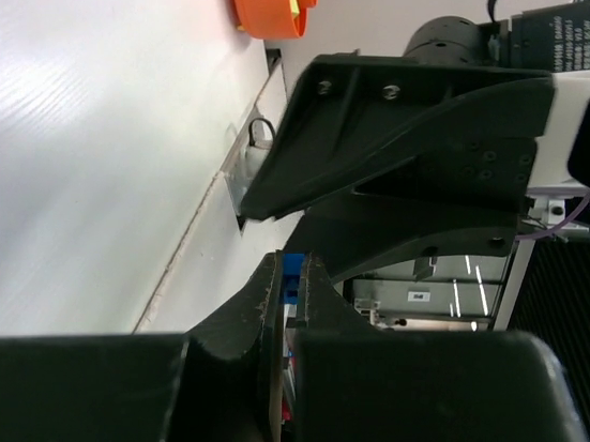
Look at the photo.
<question>Compute the depth of point (450, 223) in camera coordinates.</question>
<answer>19.5 cm</answer>
<question>Compute the depth of point (87, 28) in camera coordinates.</question>
<answer>32.7 cm</answer>
<question>Compute the depth of point (129, 331) in camera coordinates.</question>
<answer>39.1 cm</answer>
<question>Compute the depth of point (387, 384) in camera coordinates.</question>
<answer>3.1 cm</answer>
<question>Compute the depth of point (384, 162) in camera coordinates.</question>
<answer>15.7 cm</answer>
<question>Compute the depth of point (460, 284) in camera coordinates.</question>
<answer>480.0 cm</answer>
